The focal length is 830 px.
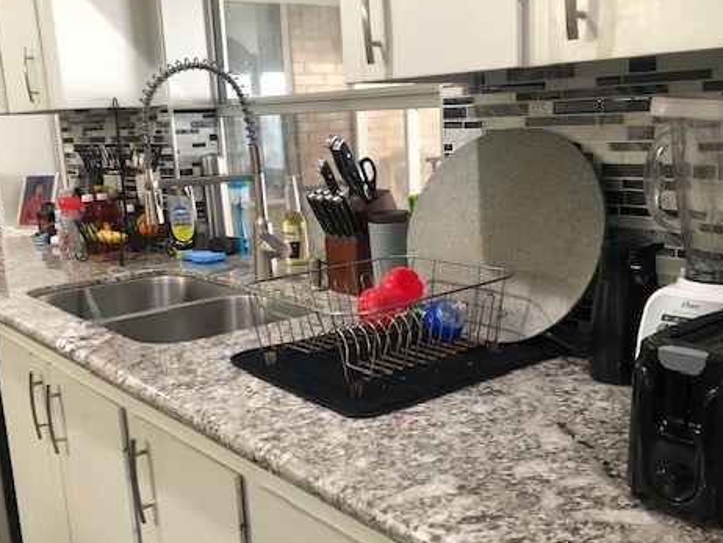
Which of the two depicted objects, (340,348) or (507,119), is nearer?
(340,348)

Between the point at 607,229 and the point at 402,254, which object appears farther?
the point at 402,254

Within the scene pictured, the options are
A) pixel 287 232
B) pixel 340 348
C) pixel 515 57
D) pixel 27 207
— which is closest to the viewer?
pixel 515 57

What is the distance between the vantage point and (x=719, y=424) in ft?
2.73

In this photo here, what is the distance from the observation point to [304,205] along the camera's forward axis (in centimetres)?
263

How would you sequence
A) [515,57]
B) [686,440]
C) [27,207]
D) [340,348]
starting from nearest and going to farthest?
[686,440] < [515,57] < [340,348] < [27,207]

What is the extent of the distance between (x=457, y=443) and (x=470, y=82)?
0.85 m

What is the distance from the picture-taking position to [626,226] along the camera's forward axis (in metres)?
1.50

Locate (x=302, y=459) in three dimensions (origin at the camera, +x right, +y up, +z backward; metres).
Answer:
(-0.08, -0.25, -1.10)

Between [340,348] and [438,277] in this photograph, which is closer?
[340,348]

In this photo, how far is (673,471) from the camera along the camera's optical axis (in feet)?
2.83

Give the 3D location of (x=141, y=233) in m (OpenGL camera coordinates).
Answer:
(-0.76, 0.13, -2.92)

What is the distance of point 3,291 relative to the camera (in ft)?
7.56

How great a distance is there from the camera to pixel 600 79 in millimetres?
1490

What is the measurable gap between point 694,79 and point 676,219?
227 millimetres

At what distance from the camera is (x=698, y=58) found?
1311mm

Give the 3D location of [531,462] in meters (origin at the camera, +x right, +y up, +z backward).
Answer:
(0.22, -0.25, -1.05)

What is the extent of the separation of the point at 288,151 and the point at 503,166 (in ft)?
4.14

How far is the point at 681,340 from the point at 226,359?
2.96 ft

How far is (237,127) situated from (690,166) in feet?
6.60

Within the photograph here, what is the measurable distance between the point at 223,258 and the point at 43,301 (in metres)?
0.57

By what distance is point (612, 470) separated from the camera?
3.33 feet

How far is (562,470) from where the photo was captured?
102cm
